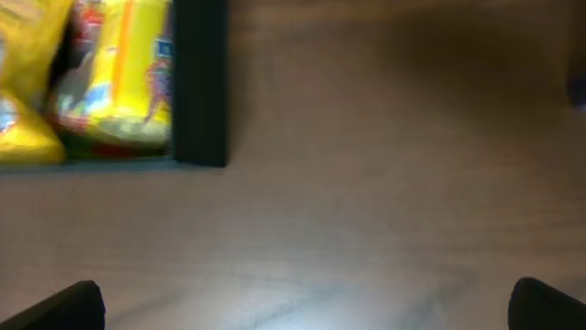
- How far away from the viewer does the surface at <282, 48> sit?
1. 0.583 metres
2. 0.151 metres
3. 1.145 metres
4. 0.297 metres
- 4. 0.297 metres
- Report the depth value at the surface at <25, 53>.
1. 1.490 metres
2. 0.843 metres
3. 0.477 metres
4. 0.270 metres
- 4. 0.270 metres
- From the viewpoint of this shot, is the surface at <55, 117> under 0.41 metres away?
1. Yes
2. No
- 1. Yes
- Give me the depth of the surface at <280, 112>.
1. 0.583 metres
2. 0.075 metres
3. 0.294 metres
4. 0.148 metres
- 3. 0.294 metres
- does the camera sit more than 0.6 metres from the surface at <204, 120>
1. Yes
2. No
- 2. No
